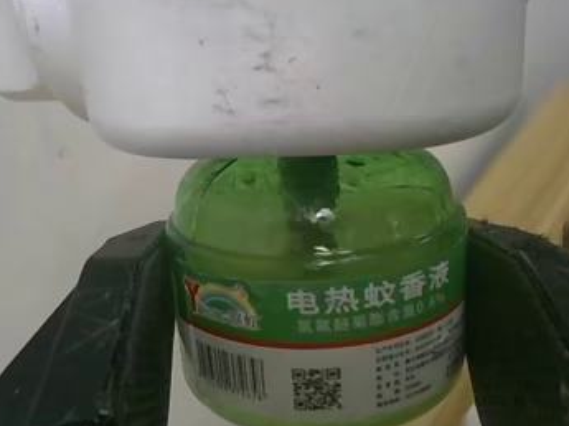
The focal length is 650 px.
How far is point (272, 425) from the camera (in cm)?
8.2
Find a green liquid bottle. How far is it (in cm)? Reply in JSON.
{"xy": [320, 265], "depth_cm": 7.5}
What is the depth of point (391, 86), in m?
0.061
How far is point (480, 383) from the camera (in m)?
0.086
